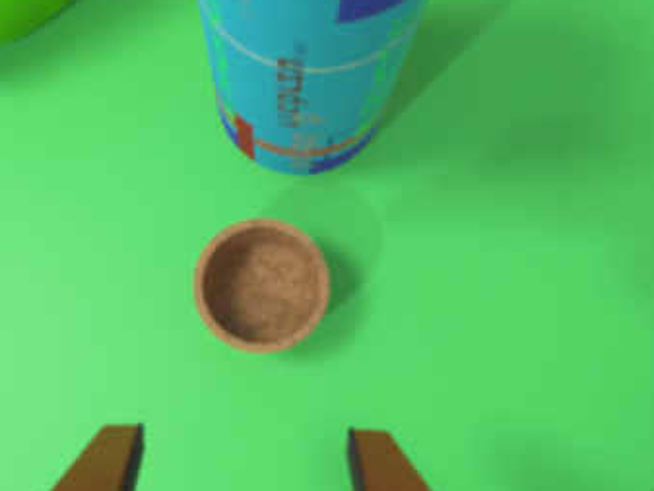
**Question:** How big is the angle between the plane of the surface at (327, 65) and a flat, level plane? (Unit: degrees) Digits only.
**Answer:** 90

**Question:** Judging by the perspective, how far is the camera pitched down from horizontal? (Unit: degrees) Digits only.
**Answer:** 77

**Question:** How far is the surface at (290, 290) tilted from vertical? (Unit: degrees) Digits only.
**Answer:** 90

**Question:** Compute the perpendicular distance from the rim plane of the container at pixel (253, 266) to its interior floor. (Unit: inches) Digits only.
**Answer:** 0.7

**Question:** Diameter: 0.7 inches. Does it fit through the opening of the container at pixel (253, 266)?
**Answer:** yes

